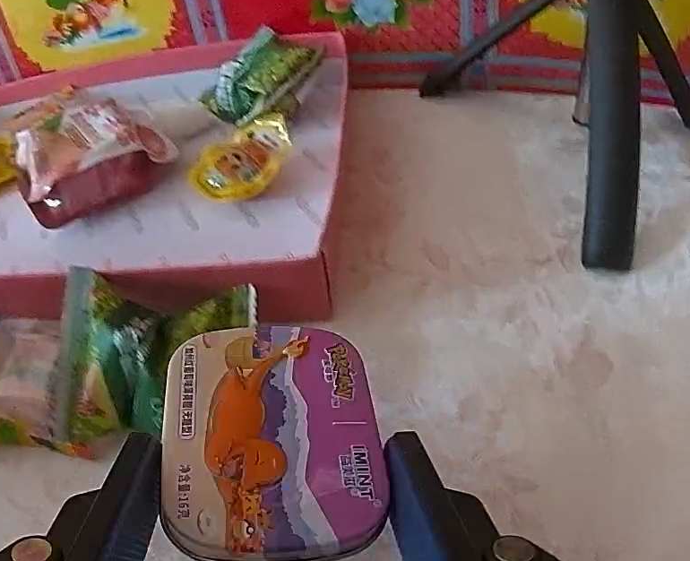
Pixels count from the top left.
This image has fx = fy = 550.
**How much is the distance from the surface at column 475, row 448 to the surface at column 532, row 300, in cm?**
6.3 centimeters

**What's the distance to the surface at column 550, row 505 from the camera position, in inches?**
5.6 inches

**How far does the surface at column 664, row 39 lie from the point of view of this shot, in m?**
0.214 meters

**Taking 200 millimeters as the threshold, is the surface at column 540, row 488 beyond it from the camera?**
no

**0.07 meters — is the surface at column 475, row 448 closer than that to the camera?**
no

